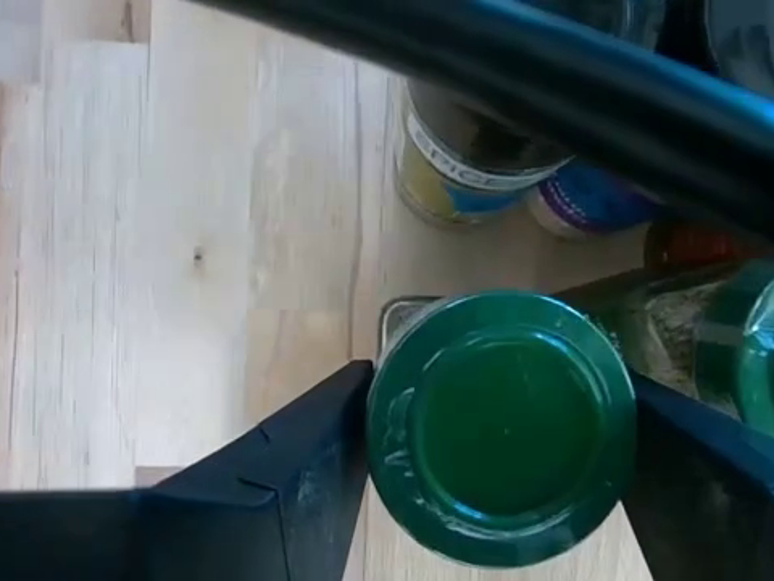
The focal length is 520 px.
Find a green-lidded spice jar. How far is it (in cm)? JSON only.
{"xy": [502, 423], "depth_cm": 8.1}
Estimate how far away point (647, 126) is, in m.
0.056
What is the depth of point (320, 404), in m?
0.083
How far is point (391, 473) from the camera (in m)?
0.081
